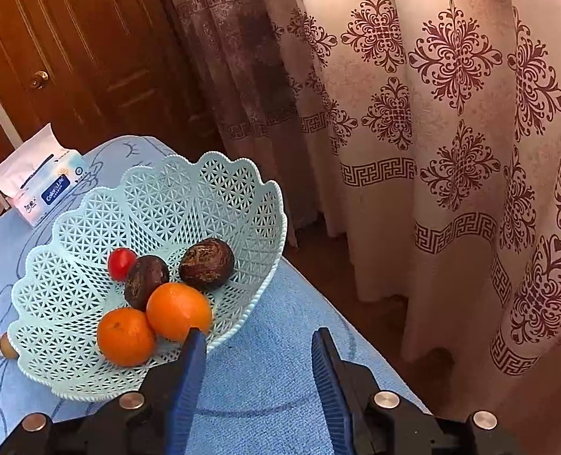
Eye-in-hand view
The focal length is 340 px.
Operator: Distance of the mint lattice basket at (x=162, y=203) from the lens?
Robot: Its depth is about 0.287m.
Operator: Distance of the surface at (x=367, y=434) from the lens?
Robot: Its depth is about 0.066m.
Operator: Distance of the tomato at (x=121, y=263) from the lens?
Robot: Its depth is about 0.242m.
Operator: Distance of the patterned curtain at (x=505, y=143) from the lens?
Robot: Its depth is about 0.371m.
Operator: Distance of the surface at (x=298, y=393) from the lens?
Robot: Its depth is about 0.161m.
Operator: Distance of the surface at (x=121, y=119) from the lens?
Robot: Its depth is about 1.168m.
